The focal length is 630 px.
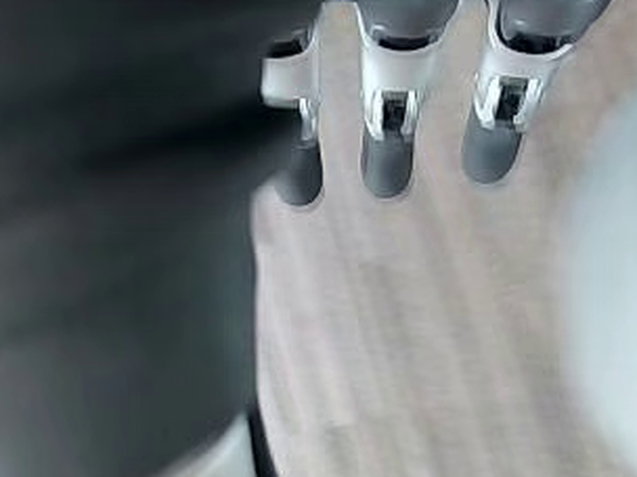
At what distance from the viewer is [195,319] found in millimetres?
63

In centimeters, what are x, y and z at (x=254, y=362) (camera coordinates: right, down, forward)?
(-0.7, 1.4, 7.3)

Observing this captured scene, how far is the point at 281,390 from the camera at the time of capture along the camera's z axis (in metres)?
0.778

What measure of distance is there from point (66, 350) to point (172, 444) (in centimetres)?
1.5

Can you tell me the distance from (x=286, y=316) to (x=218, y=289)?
0.715 m

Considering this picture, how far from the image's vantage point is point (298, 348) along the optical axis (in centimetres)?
76.2

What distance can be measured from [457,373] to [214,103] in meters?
0.619

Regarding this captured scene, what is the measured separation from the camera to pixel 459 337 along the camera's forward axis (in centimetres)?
63.9

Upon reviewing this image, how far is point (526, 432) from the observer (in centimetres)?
59.6

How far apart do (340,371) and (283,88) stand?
2.018ft

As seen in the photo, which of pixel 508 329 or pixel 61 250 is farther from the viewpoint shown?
pixel 508 329

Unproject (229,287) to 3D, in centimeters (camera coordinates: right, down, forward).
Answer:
(-0.9, 0.5, 6.6)

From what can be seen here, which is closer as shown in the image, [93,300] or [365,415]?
[93,300]

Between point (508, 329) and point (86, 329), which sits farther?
point (508, 329)

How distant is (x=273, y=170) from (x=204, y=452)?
0.030 meters

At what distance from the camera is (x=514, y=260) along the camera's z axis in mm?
605

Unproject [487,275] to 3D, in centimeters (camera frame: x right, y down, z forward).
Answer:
(16.8, 3.7, 62.1)

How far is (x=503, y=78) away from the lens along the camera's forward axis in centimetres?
15.2

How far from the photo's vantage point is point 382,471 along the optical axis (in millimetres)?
694

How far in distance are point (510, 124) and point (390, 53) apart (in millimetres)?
47

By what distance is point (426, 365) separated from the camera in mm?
661
